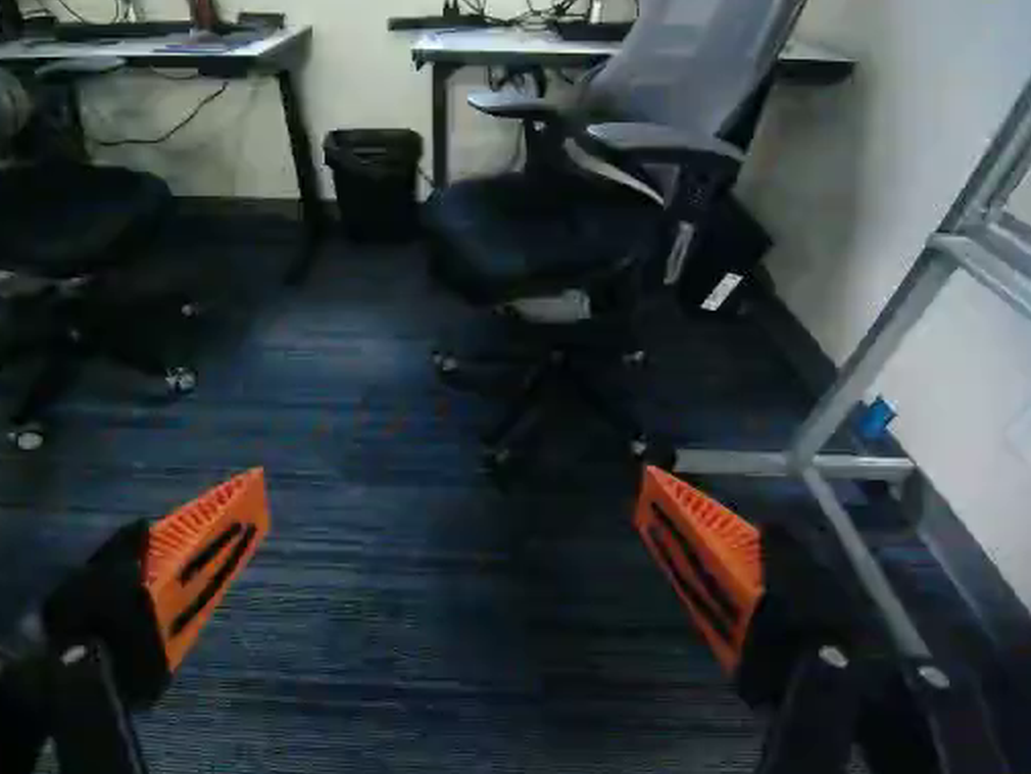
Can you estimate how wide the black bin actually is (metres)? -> 0.32 m, roughly.
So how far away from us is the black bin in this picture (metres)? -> It's 1.89 m away.
